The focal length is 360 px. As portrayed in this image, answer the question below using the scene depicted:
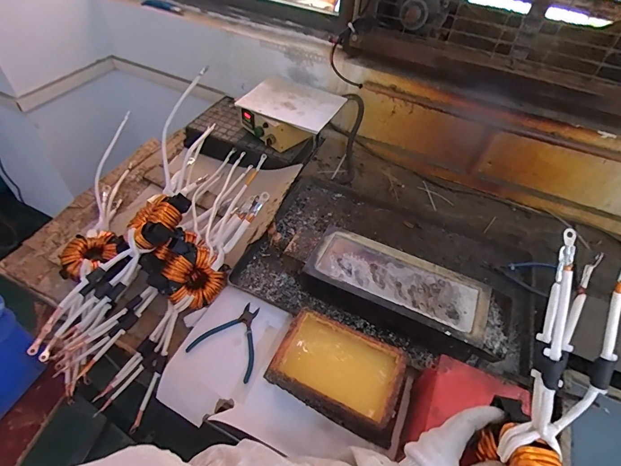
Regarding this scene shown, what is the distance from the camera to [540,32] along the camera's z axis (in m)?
0.780

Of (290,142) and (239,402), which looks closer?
(239,402)

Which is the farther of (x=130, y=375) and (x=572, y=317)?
(x=130, y=375)

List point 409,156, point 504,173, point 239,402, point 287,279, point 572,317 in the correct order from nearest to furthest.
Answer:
point 572,317 < point 239,402 < point 287,279 < point 504,173 < point 409,156

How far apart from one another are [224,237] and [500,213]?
746mm

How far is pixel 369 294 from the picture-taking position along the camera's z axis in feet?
2.150

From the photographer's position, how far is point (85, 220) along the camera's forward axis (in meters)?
0.871

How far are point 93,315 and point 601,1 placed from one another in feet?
4.617

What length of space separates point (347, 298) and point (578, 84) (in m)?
0.701

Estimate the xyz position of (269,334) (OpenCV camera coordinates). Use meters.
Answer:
(-0.078, 0.193, 0.684)

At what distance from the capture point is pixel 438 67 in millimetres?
888

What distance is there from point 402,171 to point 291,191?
1.133 feet

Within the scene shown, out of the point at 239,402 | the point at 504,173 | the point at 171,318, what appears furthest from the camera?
the point at 504,173

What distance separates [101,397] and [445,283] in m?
0.658

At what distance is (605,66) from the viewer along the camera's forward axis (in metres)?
0.764

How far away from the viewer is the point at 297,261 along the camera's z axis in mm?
725

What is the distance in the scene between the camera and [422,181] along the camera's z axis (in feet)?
3.376

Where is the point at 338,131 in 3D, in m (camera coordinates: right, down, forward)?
(0.090, -0.320, 1.126)

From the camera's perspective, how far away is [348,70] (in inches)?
39.62

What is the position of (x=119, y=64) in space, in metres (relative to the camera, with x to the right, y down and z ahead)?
(-0.745, -0.656, 1.396)

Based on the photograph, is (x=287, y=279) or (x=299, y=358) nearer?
(x=299, y=358)

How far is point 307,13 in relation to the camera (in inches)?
40.78

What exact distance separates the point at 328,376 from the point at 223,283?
0.933 feet
